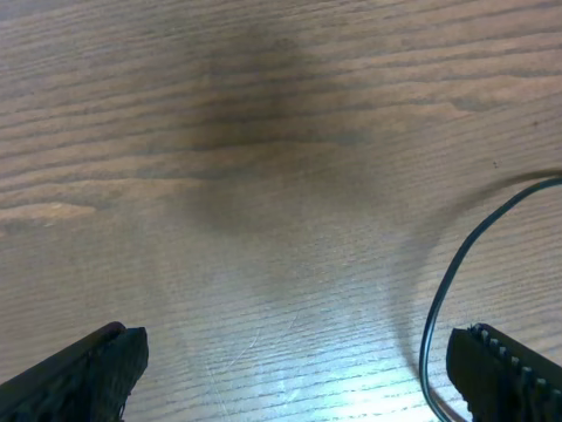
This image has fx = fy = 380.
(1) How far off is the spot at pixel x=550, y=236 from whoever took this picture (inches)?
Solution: 9.1 in
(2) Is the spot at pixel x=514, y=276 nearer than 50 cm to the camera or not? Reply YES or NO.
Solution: YES
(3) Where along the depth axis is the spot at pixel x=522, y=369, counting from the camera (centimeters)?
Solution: 6.9 cm
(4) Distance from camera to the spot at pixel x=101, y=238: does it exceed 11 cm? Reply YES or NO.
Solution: YES
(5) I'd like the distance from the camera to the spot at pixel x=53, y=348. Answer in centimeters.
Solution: 24.3 cm
